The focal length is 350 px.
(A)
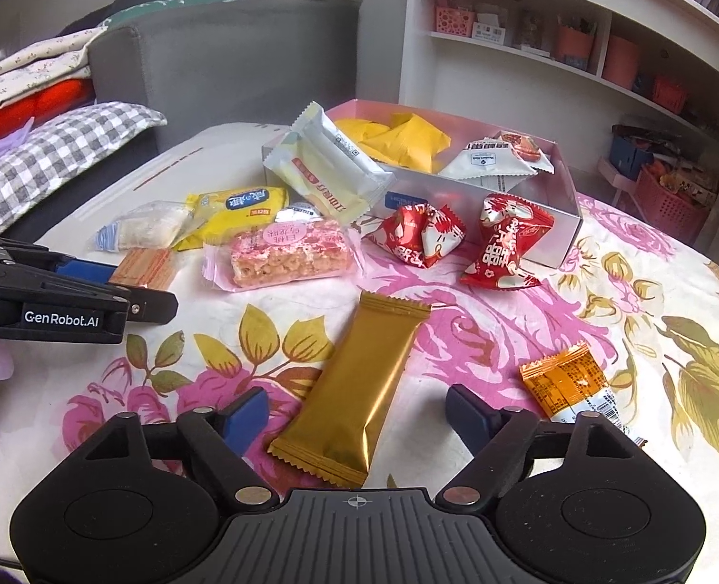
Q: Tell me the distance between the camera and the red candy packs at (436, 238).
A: Somewhere near 217 mm.
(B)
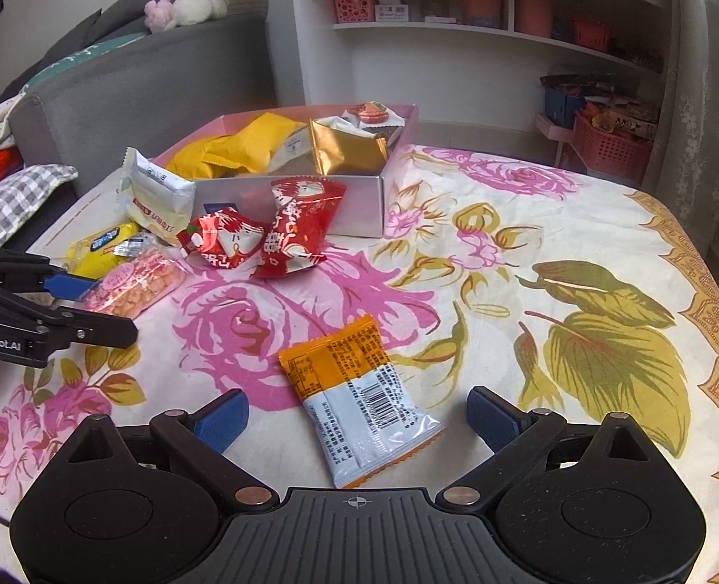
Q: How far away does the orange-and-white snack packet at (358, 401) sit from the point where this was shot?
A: It's about 140 mm away.
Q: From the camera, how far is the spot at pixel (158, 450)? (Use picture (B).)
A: The depth is 76 mm.
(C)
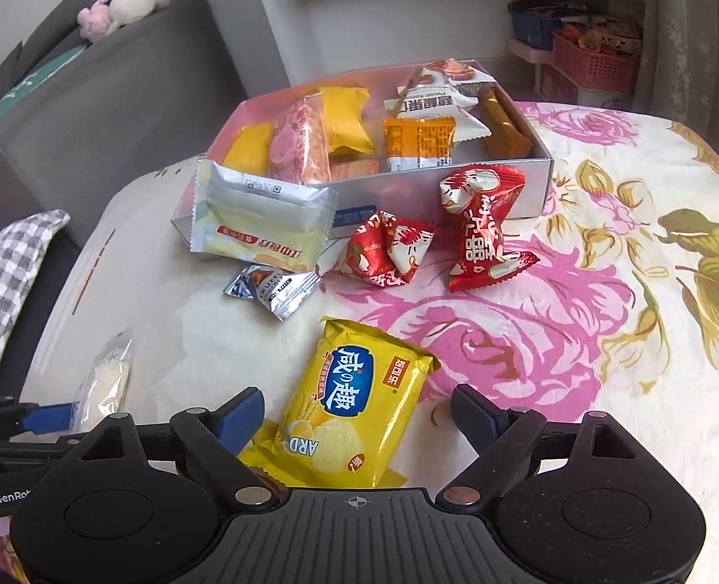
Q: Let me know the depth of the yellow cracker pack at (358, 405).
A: I'd estimate 144 mm.
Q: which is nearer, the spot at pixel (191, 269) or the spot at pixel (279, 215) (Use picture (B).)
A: The spot at pixel (279, 215) is nearer.
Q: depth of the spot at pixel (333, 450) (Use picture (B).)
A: It's about 129 mm away.
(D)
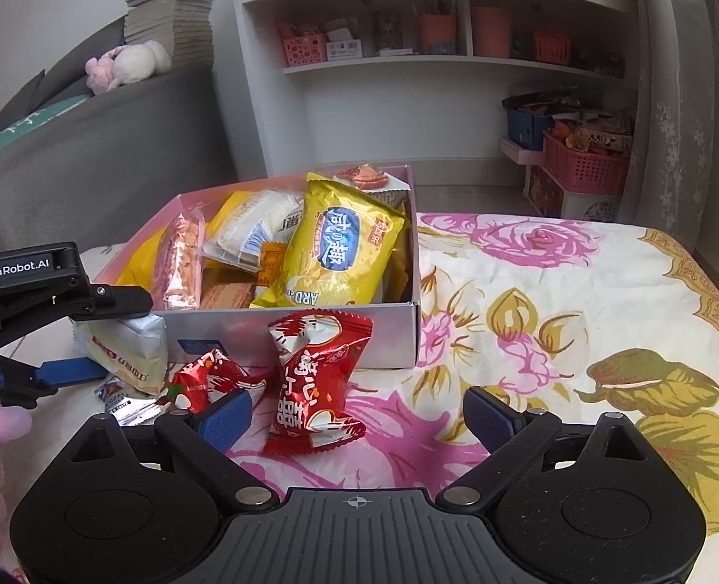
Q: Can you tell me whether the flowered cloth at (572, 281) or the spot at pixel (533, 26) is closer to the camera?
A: The nearer one is the flowered cloth at (572, 281).
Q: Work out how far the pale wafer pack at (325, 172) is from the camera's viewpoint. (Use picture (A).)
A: Roughly 241 mm from the viewpoint.
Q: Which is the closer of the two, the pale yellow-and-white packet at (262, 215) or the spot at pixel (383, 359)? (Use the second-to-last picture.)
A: That's the spot at pixel (383, 359).
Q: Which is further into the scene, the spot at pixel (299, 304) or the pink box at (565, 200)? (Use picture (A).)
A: The pink box at (565, 200) is further away.
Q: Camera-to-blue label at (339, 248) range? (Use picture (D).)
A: That's 184 mm.
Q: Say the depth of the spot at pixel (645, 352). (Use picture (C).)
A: I'd say 143 mm.
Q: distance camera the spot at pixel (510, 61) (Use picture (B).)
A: 871 mm or so.
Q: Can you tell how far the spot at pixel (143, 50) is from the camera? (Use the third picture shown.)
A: Approximately 484 mm.
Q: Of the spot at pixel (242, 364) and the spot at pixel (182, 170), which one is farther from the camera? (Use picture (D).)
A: That's the spot at pixel (182, 170).
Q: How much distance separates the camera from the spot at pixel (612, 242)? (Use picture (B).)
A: It's about 227 mm away.
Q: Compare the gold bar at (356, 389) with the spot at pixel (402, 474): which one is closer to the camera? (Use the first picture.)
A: The spot at pixel (402, 474) is the nearer one.
